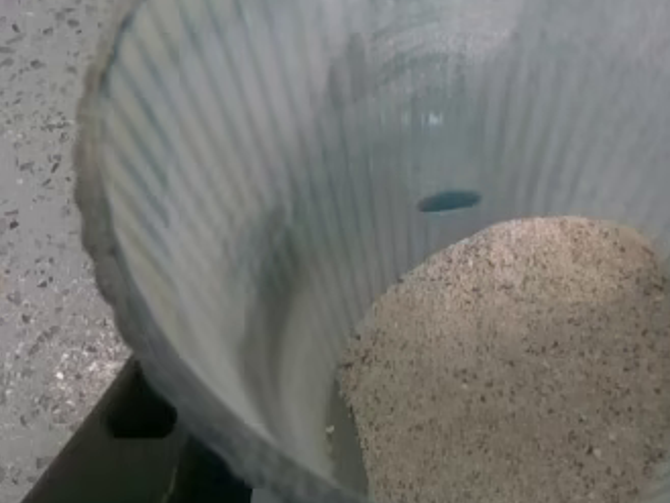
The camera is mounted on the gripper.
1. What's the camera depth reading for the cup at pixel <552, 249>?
16.1 centimeters
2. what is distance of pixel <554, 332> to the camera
15.3 centimeters
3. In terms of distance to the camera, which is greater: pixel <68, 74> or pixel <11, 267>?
Pixel <68, 74>
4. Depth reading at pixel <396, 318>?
15.9 centimeters
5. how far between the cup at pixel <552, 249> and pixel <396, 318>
4.3 centimeters
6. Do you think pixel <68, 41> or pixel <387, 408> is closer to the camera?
Pixel <387, 408>
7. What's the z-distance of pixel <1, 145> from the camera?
20.0 centimeters
